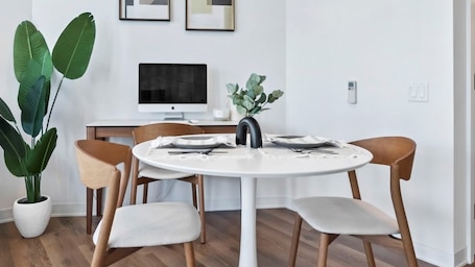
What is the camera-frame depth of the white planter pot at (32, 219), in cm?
250.0
